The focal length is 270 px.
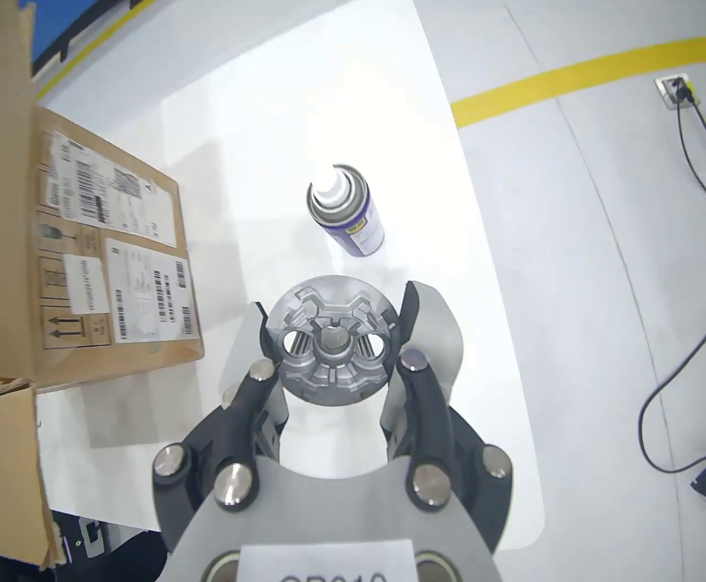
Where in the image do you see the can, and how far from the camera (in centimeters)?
(347, 219), 17.8 centimeters

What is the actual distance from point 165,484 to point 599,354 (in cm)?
99.0

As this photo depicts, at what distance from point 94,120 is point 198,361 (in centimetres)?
208.5

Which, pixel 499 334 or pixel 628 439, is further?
pixel 628 439

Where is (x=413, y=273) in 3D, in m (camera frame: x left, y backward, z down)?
(-0.066, -0.254, -0.019)

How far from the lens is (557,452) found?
713 millimetres

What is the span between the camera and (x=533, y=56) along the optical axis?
79.6 centimetres

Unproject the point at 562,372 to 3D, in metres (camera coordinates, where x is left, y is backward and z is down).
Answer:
(-0.613, -0.720, 0.218)

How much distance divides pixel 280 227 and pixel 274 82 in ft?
0.61

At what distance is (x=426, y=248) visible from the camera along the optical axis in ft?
0.82

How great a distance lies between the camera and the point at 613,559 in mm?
649

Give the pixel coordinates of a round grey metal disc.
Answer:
[333,354]

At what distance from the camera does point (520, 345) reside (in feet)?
2.47

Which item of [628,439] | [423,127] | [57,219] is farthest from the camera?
[628,439]

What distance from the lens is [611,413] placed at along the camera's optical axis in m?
0.68

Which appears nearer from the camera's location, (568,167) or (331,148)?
(331,148)

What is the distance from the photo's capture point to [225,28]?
4.017 ft

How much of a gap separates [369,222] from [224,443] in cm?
17.2

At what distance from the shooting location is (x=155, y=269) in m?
0.28
